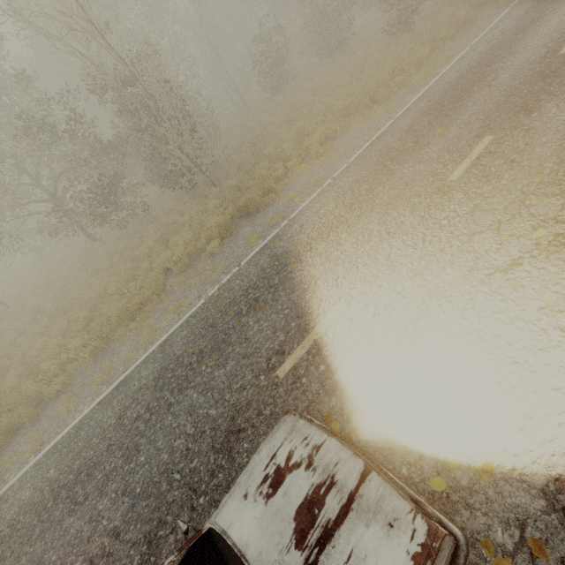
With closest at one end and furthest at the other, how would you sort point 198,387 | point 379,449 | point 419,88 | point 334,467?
point 334,467
point 379,449
point 198,387
point 419,88

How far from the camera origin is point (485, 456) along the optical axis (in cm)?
268

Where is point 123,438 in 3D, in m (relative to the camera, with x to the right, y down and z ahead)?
(-2.90, 2.83, 5.13)

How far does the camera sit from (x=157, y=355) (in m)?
6.52

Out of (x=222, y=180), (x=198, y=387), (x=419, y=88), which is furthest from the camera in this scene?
(x=222, y=180)

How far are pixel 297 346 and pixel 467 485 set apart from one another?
2.61 metres

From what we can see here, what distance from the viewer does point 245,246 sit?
8.51m

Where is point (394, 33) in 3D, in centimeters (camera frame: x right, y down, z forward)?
(658, -1465, 1666)

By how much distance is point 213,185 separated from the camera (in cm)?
1425

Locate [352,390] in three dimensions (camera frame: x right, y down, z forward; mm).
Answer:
(914, 1408, 3678)

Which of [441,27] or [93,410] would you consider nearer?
[93,410]

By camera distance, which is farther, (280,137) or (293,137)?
(280,137)

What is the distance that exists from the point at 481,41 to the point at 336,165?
23.5ft

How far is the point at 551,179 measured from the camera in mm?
4441

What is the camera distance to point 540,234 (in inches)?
154

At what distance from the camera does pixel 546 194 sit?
4.30 m

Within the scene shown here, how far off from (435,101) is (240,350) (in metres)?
9.14

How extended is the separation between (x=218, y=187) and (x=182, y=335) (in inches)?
346

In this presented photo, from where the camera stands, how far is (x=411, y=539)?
188 centimetres

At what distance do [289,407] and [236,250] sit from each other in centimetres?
566

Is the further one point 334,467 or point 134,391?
point 134,391

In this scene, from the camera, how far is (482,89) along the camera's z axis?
7.48m

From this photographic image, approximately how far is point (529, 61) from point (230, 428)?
435 inches
